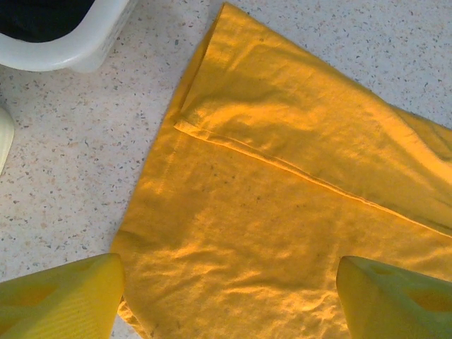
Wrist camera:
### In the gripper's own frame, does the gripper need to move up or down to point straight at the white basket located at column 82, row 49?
Up

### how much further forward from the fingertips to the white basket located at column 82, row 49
Roughly 7.9 cm

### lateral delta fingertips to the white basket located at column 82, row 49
Left 7.4 cm

